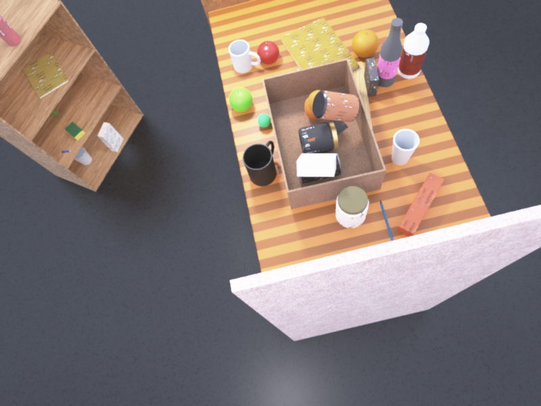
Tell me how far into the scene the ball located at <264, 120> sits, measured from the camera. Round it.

Approximately 1.2 m

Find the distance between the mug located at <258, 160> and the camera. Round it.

Approximately 1.2 m

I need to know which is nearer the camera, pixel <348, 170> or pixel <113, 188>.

Pixel <348, 170>

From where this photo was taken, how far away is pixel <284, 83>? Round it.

Approximately 1.2 m

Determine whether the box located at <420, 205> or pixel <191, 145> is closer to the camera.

The box located at <420, 205>

